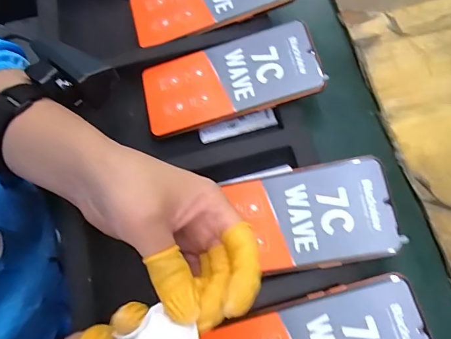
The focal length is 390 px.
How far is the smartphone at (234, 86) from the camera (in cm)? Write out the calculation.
Edges: (146, 111), (318, 56)
Real size across the line of sight ≈ 16.5 cm
Size in pixels = √((318 - 146)² + (111 - 56)²) = 181 px
Distance = focal length · real size / size in pixels = 390 · 16.5 / 181 = 35.6 cm
